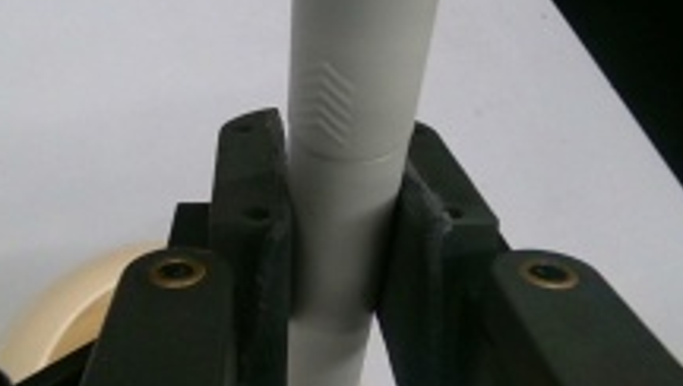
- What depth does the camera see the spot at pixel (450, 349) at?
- Approximately 86 mm
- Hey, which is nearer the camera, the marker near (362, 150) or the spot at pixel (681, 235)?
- The marker near (362, 150)
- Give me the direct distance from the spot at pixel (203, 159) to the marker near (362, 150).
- Approximately 241 mm
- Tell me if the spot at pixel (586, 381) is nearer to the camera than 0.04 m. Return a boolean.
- False
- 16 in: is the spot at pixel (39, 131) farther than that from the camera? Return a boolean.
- False
